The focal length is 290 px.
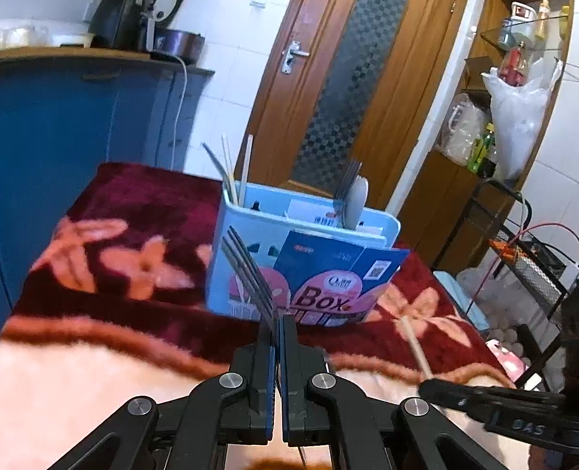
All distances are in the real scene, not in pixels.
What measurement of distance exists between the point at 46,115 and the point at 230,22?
3.774 feet

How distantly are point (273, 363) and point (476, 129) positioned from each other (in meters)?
1.398

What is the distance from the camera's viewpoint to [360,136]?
1447 millimetres

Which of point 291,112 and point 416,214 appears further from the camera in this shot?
point 291,112

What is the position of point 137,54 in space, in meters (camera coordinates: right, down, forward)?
(-0.454, -0.557, 0.686)

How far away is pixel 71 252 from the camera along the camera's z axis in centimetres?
24.9

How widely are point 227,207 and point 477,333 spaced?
41.0cm

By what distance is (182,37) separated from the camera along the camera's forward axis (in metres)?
1.043

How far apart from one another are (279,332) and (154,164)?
1237mm

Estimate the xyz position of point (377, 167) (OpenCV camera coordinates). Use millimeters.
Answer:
(476, -364, 1515)

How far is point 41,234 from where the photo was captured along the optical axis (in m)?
0.550

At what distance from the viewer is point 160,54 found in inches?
37.16

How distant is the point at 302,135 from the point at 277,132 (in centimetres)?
13.0

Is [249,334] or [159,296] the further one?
[159,296]

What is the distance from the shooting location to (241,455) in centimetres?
15.2

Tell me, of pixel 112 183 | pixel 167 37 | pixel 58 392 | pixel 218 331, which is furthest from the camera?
pixel 167 37

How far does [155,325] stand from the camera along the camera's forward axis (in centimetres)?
22.0

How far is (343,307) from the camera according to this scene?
0.278m

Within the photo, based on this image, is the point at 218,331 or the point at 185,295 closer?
the point at 218,331

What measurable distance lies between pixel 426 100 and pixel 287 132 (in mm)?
771

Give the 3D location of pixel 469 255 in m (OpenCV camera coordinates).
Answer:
(0.531, 0.057, 0.753)

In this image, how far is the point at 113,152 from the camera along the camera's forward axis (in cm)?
79.5

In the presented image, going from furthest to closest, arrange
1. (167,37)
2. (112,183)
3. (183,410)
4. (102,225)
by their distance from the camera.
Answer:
(167,37), (112,183), (102,225), (183,410)
